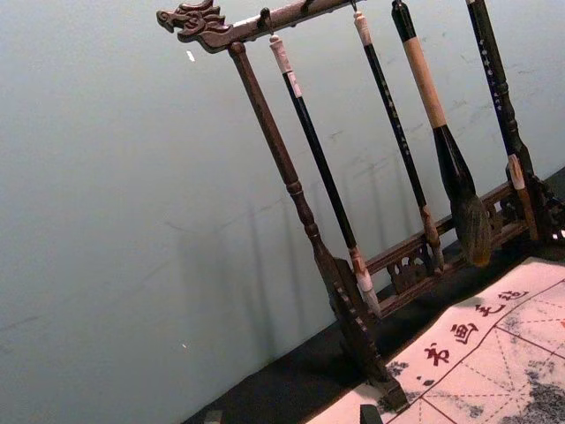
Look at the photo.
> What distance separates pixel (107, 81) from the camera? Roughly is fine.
About 33 centimeters.
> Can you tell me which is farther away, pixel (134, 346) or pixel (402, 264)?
Pixel (134, 346).
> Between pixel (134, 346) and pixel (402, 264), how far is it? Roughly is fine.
About 27 centimeters.
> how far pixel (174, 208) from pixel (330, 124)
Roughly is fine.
About 19 centimeters.
